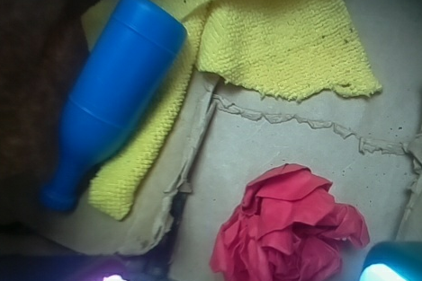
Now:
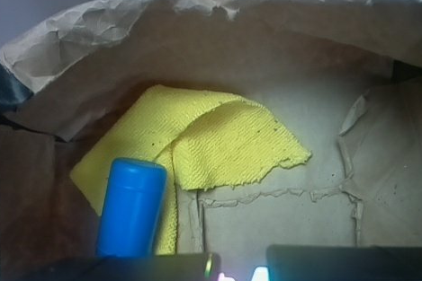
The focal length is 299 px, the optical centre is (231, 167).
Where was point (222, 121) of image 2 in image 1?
[282, 8]
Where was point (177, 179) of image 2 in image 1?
[198, 58]
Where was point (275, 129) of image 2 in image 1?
[346, 41]
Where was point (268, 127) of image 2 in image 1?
[337, 36]
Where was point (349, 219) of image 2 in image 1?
[400, 193]
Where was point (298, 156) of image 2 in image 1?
[363, 84]
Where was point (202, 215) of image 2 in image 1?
[210, 114]
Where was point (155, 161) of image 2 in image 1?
[180, 25]
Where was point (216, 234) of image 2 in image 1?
[218, 147]
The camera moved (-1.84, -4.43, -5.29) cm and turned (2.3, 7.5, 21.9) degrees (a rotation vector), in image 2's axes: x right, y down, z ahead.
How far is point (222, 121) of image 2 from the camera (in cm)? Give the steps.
In image 1: (282, 8)
Lens distortion: too large to triangulate
Depth ≈ 20.7 cm
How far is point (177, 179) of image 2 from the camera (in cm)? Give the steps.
In image 1: (198, 58)
Lens distortion: small
With the camera's turn undone = (198, 58) rotated by (-2.3, -7.5, -21.9) degrees = (122, 96)
Disparity in y = 96 - 179 = -83 px
Pixels from centre = 96 - 167 = -71 px
Depth = (focal length * move down - pixels from centre * move ahead) / disparity = (299 * (-4.43) - (-71) * (-5.29)) / (-83) = (-1324.57 - 375.59) / (-83) = -1700.16 / (-83) = 20.5 cm
